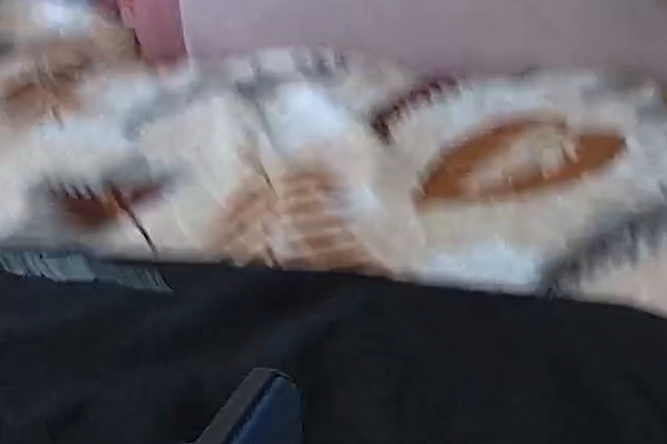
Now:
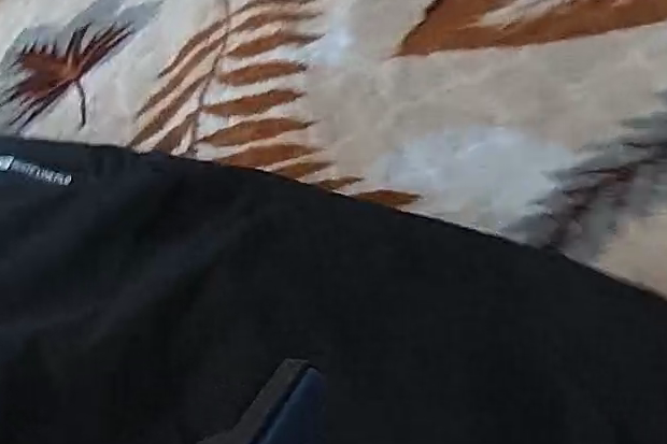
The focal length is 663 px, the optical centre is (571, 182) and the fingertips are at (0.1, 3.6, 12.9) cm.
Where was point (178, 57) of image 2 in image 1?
[235, 211]
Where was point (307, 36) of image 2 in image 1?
[344, 200]
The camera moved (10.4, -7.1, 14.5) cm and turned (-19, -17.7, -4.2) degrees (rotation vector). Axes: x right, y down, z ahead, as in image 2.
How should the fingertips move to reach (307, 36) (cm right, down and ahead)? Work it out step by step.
Same point in image 1: (344, 200)
Lens distortion: significant, but it mostly cancels in the depth
Without the rotation = (344, 200) rotated by (19, 17.7, 4.2) degrees = (561, -32)
Disparity in x = 561 - 307 = 254 px
Pixels from centre = 561 - 571 = -10 px
Depth = (focal length * move right - pixels from centre * move ahead) / disparity = (663 * 10.4 - (-10) * 14.5) / 254 = (6895.2 - (-145)) / 254 = 7040.2 / 254 = 27.7 cm
Right of the camera ≈ -11.9 cm
Down from the camera ≈ -6.6 cm
From the fingertips = (right, down, depth) - fingertips = (-11.9, -6.6, 27.7) - (0.1, 3.6, 12.9) = (-12.0, -10.2, 14.8) cm
Between the fingers? no
